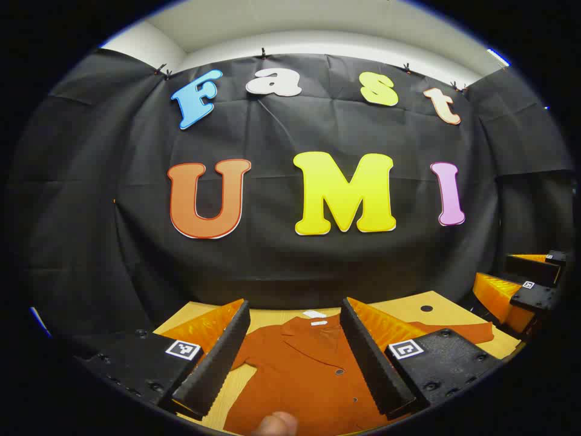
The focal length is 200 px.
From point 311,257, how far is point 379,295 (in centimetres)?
29.6

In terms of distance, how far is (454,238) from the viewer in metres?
0.549

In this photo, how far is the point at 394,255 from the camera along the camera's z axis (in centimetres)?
56.7

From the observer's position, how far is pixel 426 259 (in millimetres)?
561

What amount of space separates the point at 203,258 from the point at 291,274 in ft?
0.952

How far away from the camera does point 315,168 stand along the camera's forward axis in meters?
0.571

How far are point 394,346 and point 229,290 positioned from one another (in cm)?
60.5

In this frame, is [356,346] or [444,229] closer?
[356,346]

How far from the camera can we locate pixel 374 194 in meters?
0.556

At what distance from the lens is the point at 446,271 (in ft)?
1.817

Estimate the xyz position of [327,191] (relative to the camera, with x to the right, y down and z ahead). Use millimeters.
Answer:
(111, -92, 568)

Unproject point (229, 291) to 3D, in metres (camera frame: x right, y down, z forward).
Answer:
(-0.202, 0.272, 0.571)

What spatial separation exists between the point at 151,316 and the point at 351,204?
3.093 feet

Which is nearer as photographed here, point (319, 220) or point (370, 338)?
point (370, 338)

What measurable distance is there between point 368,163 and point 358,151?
59 mm

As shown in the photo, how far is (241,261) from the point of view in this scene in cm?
58.0

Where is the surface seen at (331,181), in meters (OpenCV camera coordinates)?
(0.123, -0.127, 0.569)

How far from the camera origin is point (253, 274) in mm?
580

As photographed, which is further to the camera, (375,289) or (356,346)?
(375,289)

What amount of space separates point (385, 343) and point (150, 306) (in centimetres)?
88.2

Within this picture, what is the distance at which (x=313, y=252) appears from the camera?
57.0 cm
